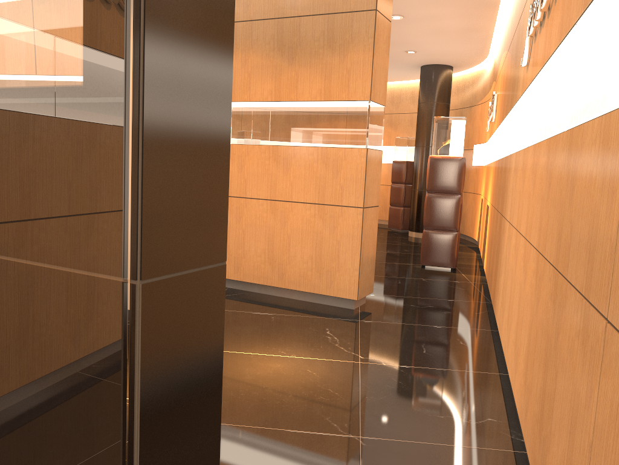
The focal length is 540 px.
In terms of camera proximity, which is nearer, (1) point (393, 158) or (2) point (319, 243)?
(2) point (319, 243)

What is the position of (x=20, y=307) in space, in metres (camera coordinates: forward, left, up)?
(1.08, 0.58, -0.15)

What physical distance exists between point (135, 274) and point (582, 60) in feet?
5.36

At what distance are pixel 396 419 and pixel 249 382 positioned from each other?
88cm

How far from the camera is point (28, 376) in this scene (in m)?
1.11

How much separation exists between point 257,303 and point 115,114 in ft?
12.3

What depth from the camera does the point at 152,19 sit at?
4.51 ft

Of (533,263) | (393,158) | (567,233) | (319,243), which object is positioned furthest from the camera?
(393,158)

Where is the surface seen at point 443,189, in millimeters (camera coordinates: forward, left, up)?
(7017, -1753, 558)

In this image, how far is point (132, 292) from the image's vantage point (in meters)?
1.44

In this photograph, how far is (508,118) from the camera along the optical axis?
4924 mm

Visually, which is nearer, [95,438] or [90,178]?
[90,178]

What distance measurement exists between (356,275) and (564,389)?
10.2 feet

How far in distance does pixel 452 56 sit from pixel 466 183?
2.50 meters

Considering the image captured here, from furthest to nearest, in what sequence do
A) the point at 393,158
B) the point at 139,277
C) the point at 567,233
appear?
the point at 393,158, the point at 567,233, the point at 139,277

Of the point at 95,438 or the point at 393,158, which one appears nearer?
the point at 95,438

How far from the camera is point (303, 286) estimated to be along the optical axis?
16.5 feet

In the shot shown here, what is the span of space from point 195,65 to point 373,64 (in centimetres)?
328

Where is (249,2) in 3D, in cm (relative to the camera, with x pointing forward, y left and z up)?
(503, 56, 215)

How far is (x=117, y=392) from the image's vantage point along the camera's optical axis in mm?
1421

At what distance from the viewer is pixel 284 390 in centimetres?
304

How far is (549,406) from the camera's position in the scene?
188 cm

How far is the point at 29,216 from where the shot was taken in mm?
1080
